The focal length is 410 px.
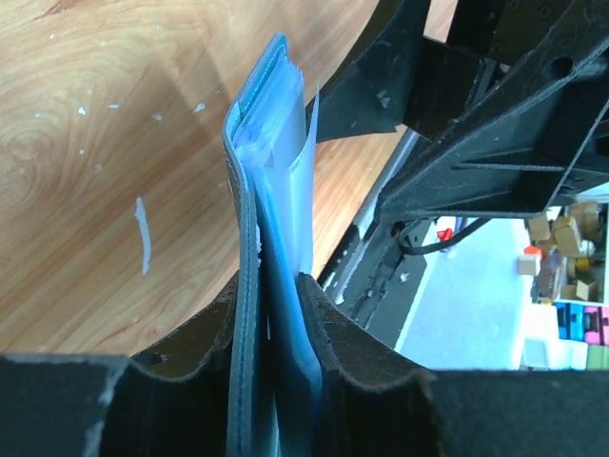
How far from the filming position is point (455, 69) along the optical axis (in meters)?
0.213

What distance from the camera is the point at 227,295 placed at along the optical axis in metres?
0.115

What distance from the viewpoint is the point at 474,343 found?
566 mm

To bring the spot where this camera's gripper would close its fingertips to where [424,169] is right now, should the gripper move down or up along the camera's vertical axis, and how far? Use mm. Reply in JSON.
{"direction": "up", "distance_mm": 41}

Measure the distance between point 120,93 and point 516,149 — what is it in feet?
0.556

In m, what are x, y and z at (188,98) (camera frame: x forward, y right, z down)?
(0.199, -0.057, -0.064)

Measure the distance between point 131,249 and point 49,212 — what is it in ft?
0.122

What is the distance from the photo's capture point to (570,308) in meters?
3.792

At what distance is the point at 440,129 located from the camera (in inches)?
9.09

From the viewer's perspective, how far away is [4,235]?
136mm

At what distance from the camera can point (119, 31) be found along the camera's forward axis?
17.0 centimetres

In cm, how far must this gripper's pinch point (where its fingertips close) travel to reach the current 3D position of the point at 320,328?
5.8

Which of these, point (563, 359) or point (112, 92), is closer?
point (112, 92)

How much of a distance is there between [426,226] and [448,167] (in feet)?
0.850

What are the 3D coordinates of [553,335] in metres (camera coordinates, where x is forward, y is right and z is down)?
(3.552, 2.078, 0.900)

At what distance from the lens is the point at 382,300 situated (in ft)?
1.152

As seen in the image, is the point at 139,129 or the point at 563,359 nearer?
the point at 139,129

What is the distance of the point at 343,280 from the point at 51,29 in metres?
0.233

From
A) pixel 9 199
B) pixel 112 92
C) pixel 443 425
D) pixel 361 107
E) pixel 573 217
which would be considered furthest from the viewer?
pixel 573 217

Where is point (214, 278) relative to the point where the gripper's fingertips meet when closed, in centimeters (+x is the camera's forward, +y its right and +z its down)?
(6.3, -3.6, 0.7)

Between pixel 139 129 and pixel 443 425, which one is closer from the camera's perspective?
pixel 443 425

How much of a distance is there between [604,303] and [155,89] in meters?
4.739

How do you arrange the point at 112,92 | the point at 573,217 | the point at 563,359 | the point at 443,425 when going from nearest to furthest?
the point at 443,425 → the point at 112,92 → the point at 563,359 → the point at 573,217

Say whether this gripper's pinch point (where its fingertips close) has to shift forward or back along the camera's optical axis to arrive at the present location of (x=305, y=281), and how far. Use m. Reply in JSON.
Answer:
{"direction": "back", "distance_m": 0.018}

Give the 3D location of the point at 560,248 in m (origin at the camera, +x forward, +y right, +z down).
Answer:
(4.208, 2.527, 0.195)

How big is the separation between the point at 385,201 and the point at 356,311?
0.177m

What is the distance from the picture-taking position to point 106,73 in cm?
16.5
